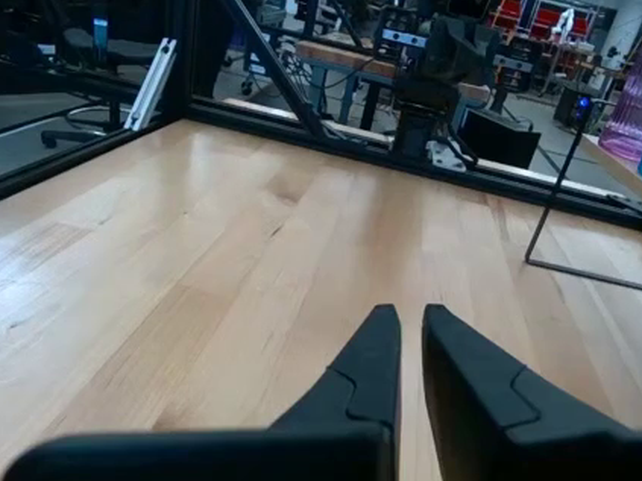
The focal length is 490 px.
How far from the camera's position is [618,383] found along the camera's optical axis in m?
0.361

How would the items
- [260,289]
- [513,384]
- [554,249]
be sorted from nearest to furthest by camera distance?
1. [513,384]
2. [260,289]
3. [554,249]

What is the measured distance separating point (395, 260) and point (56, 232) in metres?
0.298

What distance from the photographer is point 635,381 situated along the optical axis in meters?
0.367

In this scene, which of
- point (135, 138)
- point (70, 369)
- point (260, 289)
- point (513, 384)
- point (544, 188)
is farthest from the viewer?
point (544, 188)

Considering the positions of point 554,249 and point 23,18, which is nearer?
point 554,249

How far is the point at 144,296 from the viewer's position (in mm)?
361

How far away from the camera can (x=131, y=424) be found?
0.262 meters

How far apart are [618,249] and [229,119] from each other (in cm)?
58.5

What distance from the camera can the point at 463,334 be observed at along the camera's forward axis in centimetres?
8.5

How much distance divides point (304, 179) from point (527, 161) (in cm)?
264.7

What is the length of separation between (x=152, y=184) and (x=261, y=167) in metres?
0.150

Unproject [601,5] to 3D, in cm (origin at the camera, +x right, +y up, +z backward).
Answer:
(170.9, 143.1, -286.7)

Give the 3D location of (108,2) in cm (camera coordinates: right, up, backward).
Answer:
(-32.1, 36.2, -77.0)

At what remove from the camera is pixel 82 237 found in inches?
16.49

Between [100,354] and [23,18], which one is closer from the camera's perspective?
[100,354]

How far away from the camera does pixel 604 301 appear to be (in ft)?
1.567

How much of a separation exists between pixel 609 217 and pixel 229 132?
58.5cm

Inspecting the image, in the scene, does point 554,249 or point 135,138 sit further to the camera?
point 135,138

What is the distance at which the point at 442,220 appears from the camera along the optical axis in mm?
594

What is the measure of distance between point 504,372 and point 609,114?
46.0 cm

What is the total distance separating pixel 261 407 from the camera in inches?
11.25

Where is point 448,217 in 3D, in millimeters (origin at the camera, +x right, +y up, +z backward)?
(160, 28, -602)
